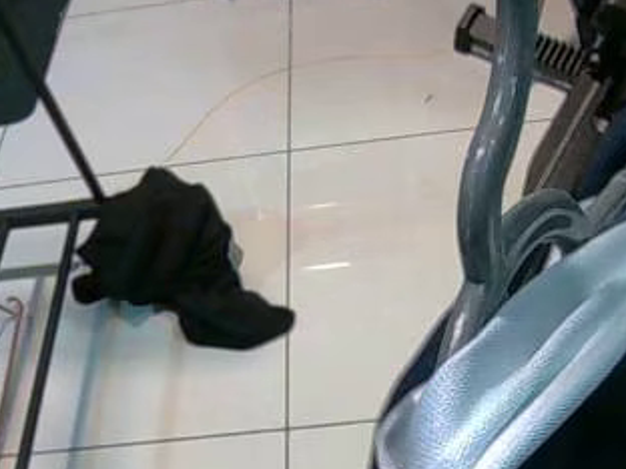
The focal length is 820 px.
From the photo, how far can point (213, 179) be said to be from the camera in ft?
4.55

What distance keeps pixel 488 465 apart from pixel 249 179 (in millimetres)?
1306

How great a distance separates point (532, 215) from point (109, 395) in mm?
1043

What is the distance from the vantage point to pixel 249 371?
1110 millimetres

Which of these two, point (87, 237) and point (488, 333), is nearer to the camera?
point (488, 333)

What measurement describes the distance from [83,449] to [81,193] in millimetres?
489

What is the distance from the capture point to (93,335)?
3.865 ft

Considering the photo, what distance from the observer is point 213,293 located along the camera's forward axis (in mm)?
1164

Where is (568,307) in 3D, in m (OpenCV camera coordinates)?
(0.034, 0.010, 0.106)

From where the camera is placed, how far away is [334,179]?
4.464ft

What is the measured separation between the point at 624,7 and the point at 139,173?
1275mm

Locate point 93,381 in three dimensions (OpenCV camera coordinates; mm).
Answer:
(-301, 204, 1121)

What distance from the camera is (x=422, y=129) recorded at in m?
1.42

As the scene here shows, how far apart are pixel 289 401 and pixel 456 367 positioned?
99.1 centimetres

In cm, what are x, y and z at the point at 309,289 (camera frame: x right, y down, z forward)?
(-0.3, 8.3, 120.2)

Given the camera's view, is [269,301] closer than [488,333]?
No

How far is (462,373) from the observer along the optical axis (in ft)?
0.32

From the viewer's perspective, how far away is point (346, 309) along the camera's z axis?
3.832 ft

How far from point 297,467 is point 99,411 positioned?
0.940 ft

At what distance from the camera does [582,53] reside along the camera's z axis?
0.21 m
